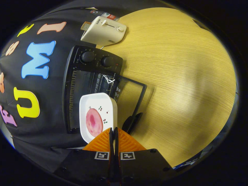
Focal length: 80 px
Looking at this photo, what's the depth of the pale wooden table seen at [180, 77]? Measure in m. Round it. It's about 0.16 m away.
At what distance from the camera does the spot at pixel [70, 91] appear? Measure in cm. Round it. Approximately 21 cm.
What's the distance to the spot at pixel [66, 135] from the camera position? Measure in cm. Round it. Roughly 59 cm from the viewpoint.
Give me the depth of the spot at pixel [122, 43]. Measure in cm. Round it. Its depth is about 30 cm.
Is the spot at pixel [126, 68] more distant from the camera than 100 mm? Yes.
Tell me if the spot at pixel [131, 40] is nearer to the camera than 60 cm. Yes.
